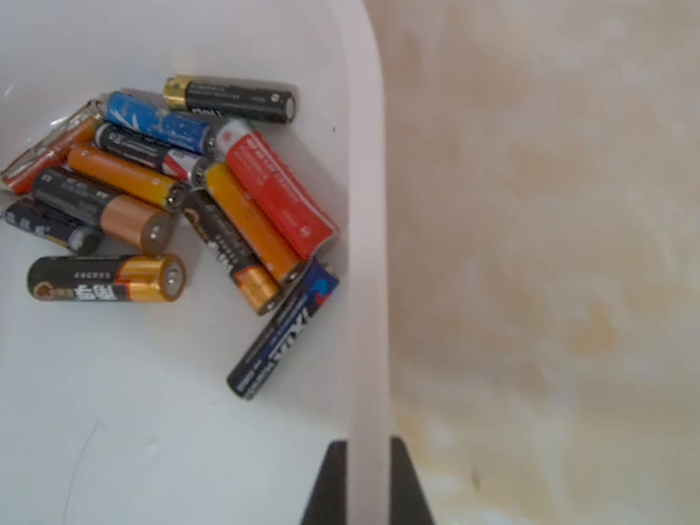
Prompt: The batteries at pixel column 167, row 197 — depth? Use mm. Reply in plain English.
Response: Roughly 148mm.

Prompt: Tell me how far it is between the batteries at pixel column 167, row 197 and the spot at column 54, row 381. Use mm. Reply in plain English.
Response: Somewhere around 78mm.

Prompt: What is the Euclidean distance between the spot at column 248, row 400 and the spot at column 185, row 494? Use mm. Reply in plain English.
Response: About 37mm.

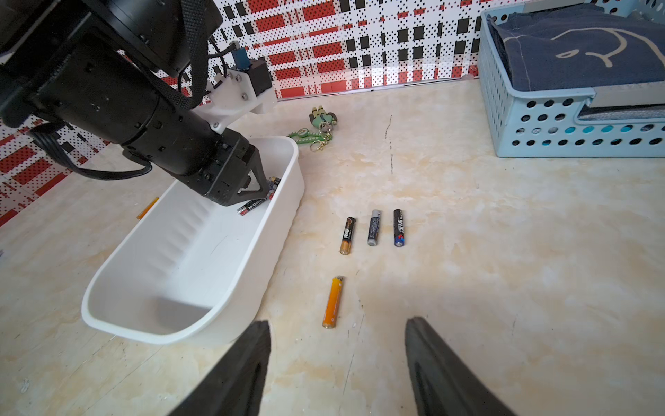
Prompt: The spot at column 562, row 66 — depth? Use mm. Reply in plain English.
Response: Roughly 246mm.

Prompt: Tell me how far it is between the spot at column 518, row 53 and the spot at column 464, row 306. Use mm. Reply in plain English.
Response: Somewhere around 282mm.

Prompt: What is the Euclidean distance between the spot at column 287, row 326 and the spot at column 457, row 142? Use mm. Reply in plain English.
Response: About 315mm.

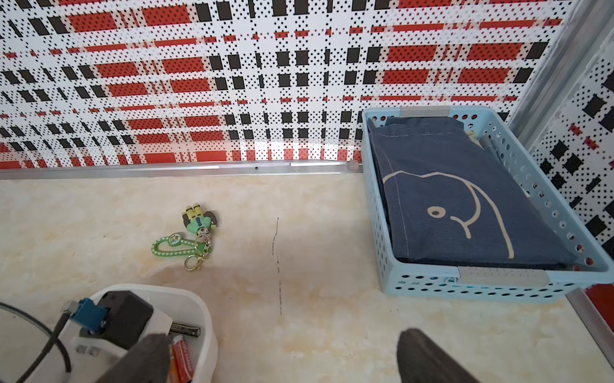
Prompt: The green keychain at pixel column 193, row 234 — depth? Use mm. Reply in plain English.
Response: Roughly 409mm.

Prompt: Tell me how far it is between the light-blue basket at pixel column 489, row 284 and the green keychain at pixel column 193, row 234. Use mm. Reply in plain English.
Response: Somewhere around 386mm.

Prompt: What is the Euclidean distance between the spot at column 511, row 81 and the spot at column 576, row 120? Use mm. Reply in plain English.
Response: About 98mm.

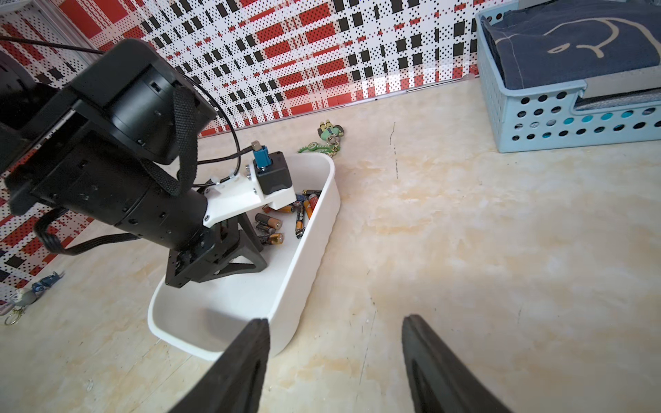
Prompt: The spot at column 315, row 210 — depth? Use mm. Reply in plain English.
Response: Roughly 257mm.

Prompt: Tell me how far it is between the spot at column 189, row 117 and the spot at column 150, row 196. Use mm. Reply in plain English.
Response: Somewhere around 73mm.

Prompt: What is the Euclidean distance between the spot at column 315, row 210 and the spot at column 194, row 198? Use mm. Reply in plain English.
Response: About 121mm.

